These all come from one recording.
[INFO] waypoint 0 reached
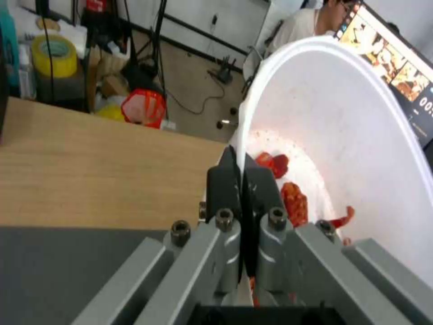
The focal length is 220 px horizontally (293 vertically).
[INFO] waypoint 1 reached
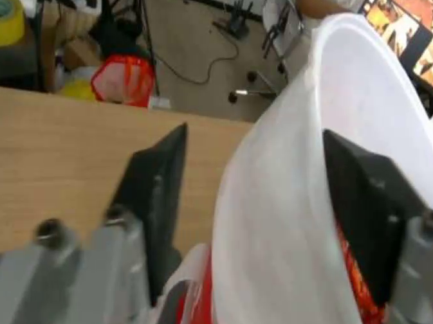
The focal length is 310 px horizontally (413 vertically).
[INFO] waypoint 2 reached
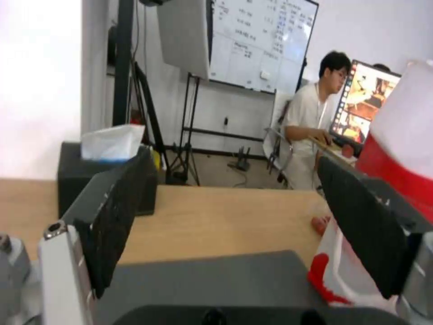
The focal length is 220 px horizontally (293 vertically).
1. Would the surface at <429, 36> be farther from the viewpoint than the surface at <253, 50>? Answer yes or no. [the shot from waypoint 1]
no
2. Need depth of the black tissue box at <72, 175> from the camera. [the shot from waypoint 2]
0.437 meters
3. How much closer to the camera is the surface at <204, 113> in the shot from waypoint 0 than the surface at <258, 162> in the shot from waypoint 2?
1.211 meters
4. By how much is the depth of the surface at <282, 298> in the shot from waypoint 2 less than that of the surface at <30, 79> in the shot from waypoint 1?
0.358 meters
